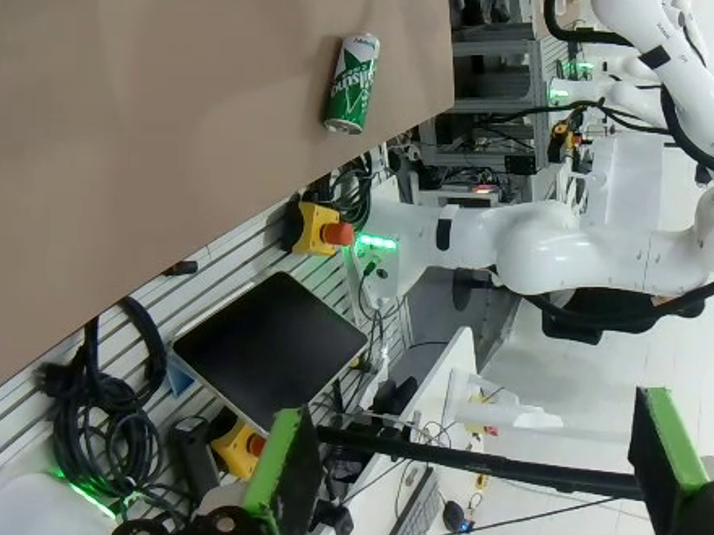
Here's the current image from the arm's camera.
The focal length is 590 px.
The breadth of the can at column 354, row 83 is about 6 cm.
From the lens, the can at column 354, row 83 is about 73 cm away.
